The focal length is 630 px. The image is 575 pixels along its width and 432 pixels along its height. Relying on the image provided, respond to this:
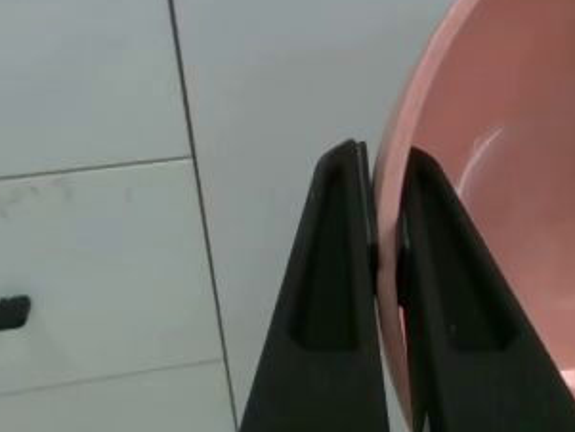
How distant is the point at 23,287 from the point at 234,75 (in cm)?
21.9

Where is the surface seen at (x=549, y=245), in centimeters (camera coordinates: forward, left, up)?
(16.0, -6.9, -0.8)

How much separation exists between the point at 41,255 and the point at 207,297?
12.0cm

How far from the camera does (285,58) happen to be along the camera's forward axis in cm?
36.4

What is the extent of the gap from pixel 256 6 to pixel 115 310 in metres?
0.255

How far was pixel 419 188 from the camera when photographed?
0.099 meters

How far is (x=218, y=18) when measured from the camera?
34.5cm

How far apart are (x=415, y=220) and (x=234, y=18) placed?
280 mm

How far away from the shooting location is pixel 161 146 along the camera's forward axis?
1.287ft

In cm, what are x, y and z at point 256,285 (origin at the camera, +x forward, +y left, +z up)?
(47.9, 2.2, -5.3)

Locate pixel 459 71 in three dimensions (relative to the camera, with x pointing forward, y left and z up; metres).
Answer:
(0.132, -0.037, 0.031)

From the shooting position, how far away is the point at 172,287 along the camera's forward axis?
0.470 m

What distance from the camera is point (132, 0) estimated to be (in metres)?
0.334

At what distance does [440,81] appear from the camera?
5.14 inches

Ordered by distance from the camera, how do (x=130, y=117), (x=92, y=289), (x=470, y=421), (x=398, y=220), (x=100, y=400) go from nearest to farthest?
1. (x=470, y=421)
2. (x=398, y=220)
3. (x=130, y=117)
4. (x=92, y=289)
5. (x=100, y=400)

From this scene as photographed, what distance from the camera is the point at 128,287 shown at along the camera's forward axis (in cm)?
46.5

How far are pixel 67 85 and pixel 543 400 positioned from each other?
344mm

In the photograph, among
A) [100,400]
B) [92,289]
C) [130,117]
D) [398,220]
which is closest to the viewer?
[398,220]

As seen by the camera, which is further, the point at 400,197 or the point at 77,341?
the point at 77,341

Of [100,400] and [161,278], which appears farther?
[100,400]

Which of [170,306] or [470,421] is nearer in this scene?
[470,421]

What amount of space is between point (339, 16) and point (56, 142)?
0.601ft

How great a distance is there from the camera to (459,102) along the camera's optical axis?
0.455ft
